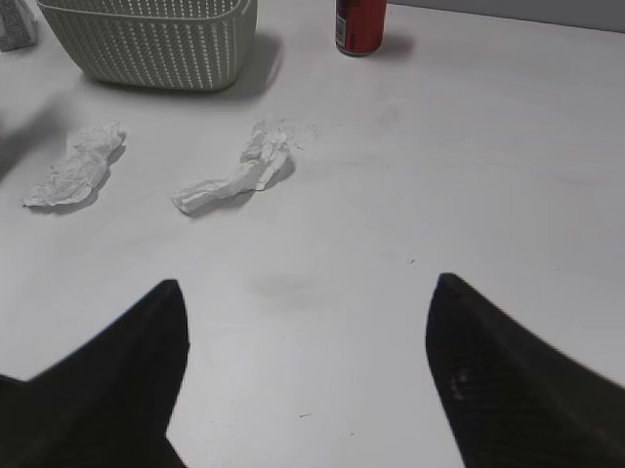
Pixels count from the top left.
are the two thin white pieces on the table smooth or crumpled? they're both crumpled.
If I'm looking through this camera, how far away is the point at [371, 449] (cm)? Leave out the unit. 29.6
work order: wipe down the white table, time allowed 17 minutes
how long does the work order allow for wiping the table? it allows 17 minutes.
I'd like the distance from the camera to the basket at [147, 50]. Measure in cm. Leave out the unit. 47.3
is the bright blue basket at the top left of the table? there's a basket at the top left, but it's grey, not bright blue.
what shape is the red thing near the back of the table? round, like a cylinder
